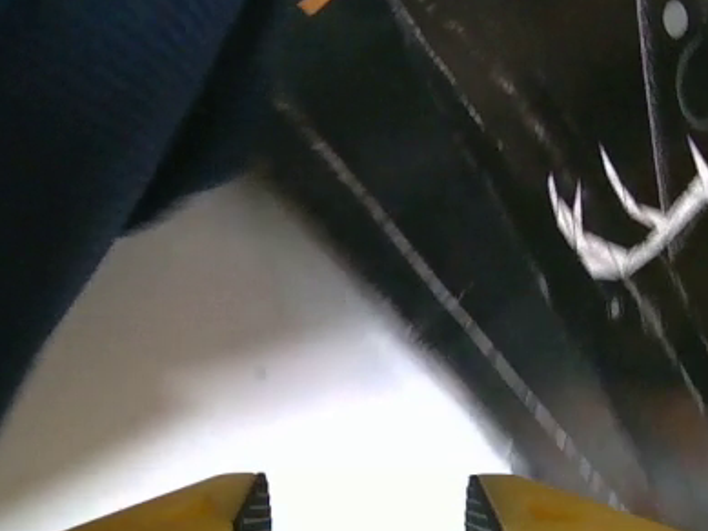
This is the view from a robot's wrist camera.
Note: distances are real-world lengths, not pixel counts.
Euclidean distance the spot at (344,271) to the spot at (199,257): 2.4 centimeters.
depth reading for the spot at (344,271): 11.8 centimeters.
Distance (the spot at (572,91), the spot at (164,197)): 6.7 centimeters.
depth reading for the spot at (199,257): 10.6 centimeters.
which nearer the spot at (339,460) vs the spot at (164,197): The spot at (164,197).
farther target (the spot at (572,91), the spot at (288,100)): The spot at (572,91).
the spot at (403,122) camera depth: 10.3 centimeters.
